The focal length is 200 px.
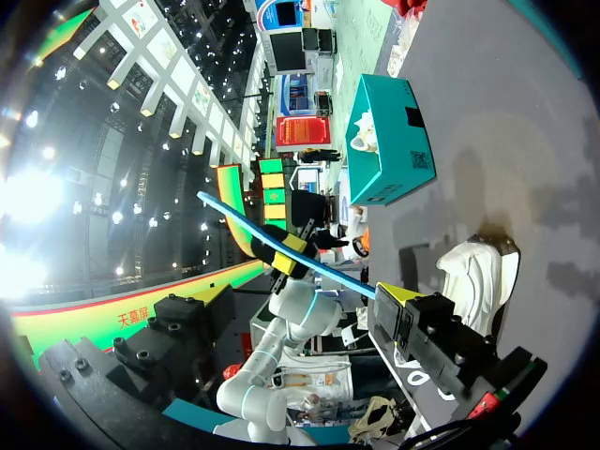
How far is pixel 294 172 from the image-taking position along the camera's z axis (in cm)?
817.9

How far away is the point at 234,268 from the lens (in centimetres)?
777.7

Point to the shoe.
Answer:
(480, 271)

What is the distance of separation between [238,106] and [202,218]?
5359mm

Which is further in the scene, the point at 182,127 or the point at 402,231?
the point at 182,127

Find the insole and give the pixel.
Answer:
[249, 228]

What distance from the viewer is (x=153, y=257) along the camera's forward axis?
475.2cm

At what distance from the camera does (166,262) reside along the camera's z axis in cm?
522.2

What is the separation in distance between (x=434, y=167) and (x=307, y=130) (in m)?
7.863

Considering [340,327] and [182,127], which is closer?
[340,327]

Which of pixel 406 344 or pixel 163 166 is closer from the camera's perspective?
pixel 406 344

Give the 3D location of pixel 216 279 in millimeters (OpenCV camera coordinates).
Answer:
(-3310, 2438, 6856)

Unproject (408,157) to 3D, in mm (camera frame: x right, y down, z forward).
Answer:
(229, -126, 375)

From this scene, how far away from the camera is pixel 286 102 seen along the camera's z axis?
752.9 centimetres

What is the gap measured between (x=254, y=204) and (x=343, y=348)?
24.145ft

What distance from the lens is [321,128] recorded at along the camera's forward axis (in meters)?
7.389

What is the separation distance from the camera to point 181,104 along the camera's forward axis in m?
4.968

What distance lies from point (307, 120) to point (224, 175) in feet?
13.345

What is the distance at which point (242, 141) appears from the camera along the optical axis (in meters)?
8.222
